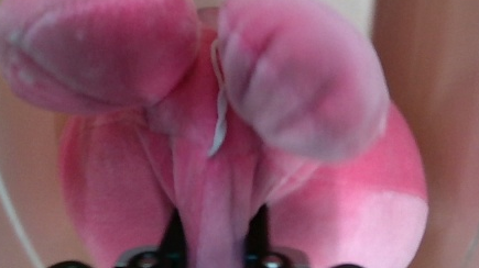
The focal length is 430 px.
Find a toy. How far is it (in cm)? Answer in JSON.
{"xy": [216, 114], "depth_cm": 14.6}
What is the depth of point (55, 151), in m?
0.228
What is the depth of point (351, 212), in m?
0.164
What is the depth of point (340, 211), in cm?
16.3
